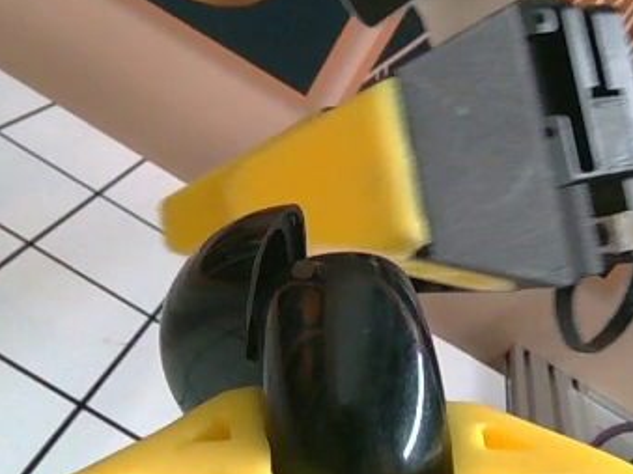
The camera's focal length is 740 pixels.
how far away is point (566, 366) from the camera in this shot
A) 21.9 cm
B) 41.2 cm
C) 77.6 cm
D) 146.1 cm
C) 77.6 cm
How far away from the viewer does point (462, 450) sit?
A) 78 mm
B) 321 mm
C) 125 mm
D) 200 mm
A) 78 mm
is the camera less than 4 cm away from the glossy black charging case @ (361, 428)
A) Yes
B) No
B) No
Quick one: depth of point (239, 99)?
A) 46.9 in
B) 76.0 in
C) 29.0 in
C) 29.0 in
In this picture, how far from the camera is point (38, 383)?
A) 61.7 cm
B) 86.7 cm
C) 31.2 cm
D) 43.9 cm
D) 43.9 cm
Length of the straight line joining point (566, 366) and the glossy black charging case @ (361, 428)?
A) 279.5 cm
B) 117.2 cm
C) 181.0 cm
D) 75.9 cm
D) 75.9 cm
